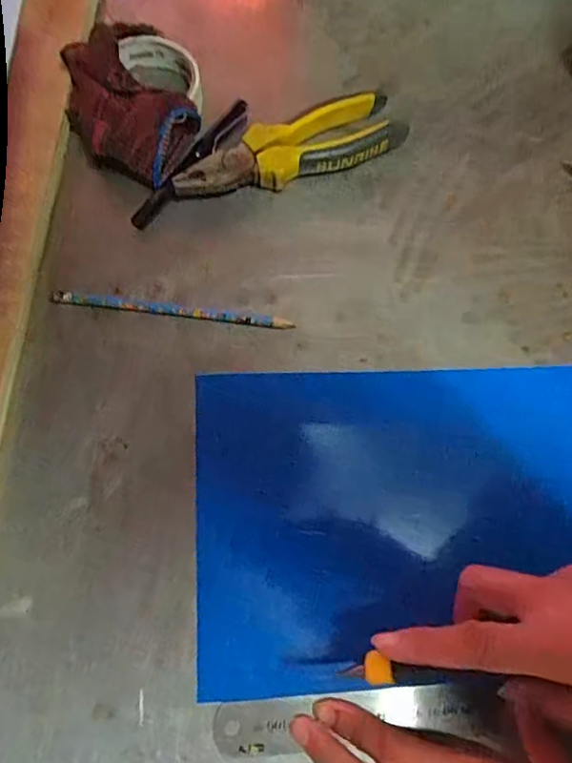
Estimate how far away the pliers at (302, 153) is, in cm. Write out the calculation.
Edge pixels: (174, 195), (405, 123)
Actual size across the view ~ 19.1 cm
Size in pixels = sqrt((405 - 174)**2 + (195 - 123)**2) = 242 px
Focal length ~ 540 px
Distance = focal length * actual size / size in pixels = 540 * 19.1 / 242 = 42.6 cm
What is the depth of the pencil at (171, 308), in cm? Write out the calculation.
Edge pixels: (51, 296), (293, 324)
Actual size across the view ~ 17.4 cm
Size in pixels = sqrt((293 - 51)**2 + (324 - 296)**2) = 244 px
Distance = focal length * actual size / size in pixels = 540 * 17.4 / 244 = 38.5 cm
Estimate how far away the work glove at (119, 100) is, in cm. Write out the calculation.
Edge pixels: (145, 23), (145, 186)
Actual size across the view ~ 12.7 cm
Size in pixels = 186 - 23 = 163 px
Distance = focal length * actual size / size in pixels = 540 * 12.7 / 163 = 42.1 cm
